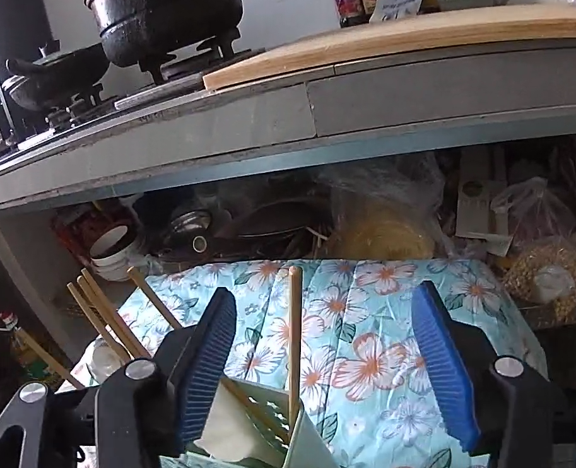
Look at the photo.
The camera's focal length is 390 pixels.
Distance between the wooden chopstick at pixel (294,344) and the spot at pixel (36,190) please
I need it in centimeters.
Answer:
61.9
Out of the wooden chopstick at pixel (294,344) and the spot at pixel (63,328), which is closer in?
Answer:
wooden chopstick at pixel (294,344)
Could you estimate how far the spot at pixel (349,130) is from the camera in centimeters?
Answer:
36.7
Estimate, in the real 3D scene, the distance from the spot at pixel (63,328) to the spot at pixel (313,81). I need it in centimeters.
Answer:
107.6
